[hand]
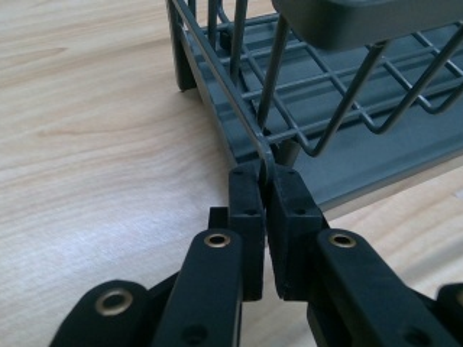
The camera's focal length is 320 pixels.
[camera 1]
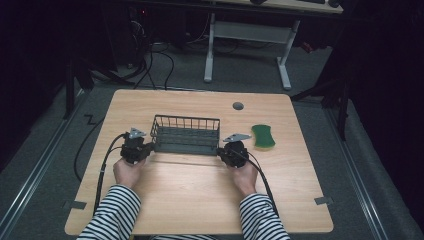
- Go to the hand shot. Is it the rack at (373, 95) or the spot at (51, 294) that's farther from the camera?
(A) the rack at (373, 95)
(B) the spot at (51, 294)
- A
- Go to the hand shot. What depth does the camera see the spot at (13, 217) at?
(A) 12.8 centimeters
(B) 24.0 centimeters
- A
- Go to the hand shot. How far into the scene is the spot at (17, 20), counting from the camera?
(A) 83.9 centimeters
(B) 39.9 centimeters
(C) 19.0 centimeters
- C
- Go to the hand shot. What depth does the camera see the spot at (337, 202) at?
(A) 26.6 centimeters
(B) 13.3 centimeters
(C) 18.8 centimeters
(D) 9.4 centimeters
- B
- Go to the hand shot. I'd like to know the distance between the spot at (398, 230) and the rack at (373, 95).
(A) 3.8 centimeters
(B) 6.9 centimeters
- B
